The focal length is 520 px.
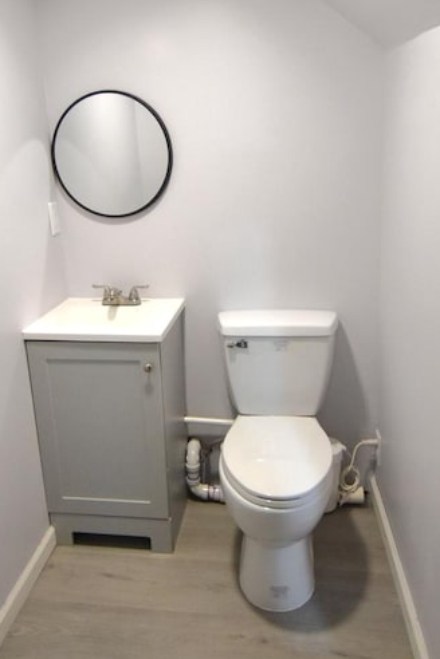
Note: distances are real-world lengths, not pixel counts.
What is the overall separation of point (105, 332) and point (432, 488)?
42.4 inches

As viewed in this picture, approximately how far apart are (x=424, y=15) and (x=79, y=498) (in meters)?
1.86

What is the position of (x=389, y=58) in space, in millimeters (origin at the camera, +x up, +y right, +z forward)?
(920, 569, 1754)

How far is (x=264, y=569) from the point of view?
1.69 metres

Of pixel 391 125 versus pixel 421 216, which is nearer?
pixel 421 216

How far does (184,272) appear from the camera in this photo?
6.88 feet

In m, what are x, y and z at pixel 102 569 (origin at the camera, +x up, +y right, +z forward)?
(-0.87, -0.43, 1.91)

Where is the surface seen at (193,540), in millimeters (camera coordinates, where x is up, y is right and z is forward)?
(-813, -106, 2047)

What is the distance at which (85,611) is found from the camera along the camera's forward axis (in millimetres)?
1744

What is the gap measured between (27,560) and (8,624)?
21 centimetres

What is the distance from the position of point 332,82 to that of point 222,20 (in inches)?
17.6

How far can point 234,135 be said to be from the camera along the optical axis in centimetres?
192

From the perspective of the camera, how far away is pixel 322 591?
179 centimetres

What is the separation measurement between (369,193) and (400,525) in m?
1.17

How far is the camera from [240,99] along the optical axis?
188 cm

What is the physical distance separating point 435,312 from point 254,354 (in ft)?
2.58

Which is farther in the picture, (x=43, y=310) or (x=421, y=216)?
(x=43, y=310)

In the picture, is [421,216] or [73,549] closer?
[421,216]

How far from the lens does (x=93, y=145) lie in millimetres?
1958

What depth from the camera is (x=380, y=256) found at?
6.57 ft

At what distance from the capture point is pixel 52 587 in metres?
1.84
